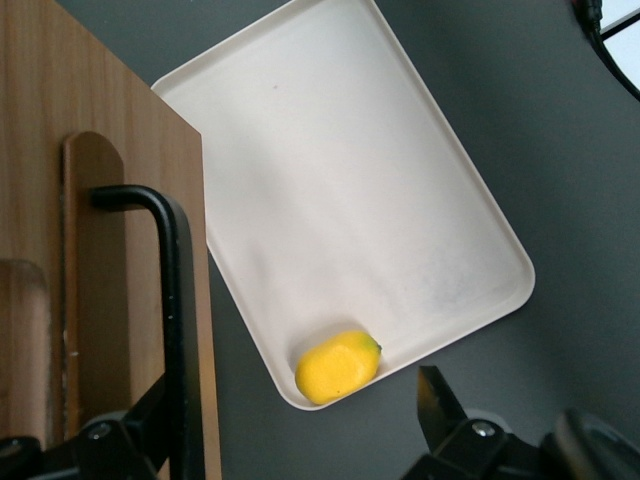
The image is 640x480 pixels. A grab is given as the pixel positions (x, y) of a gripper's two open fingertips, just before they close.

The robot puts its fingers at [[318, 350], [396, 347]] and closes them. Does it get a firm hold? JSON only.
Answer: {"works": false, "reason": "finger_hits_object"}

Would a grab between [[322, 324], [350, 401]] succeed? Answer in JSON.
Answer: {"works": true}

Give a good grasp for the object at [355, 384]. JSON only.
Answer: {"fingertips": [[320, 328], [357, 396]]}

